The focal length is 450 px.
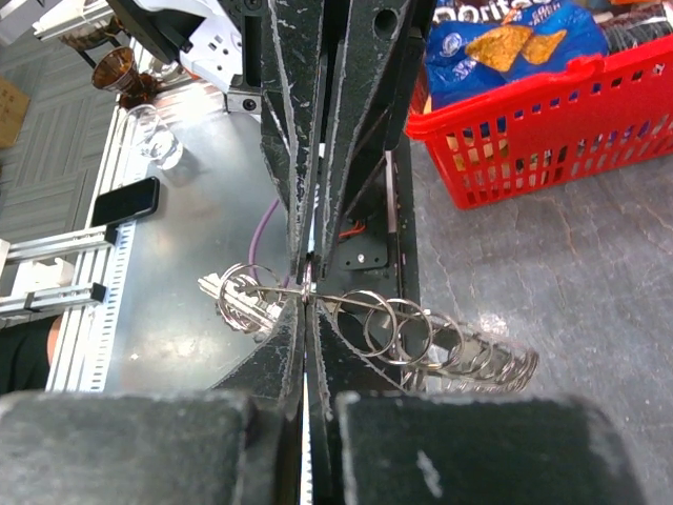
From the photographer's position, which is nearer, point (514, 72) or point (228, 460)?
point (228, 460)

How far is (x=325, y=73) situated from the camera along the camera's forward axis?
0.144 meters

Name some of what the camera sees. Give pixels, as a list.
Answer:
- silvery key [230, 300]

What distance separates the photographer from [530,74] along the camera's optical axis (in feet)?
1.500

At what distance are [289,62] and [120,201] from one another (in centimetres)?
77.7

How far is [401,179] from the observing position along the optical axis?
664mm

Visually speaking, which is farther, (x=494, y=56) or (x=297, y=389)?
(x=494, y=56)

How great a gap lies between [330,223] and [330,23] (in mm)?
65

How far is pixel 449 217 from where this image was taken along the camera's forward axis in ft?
2.017

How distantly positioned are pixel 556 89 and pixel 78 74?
291.9cm

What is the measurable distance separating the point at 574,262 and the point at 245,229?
459 mm

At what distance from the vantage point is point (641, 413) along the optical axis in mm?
467

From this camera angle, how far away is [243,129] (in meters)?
0.803

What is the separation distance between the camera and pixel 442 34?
520 millimetres

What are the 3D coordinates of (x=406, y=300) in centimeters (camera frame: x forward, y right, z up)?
(54.5, 8.2, -5.7)

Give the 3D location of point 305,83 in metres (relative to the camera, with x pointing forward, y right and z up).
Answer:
(0.141, -0.010, 0.053)

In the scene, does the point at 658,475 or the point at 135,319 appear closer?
the point at 658,475

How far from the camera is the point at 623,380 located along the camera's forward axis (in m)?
0.483
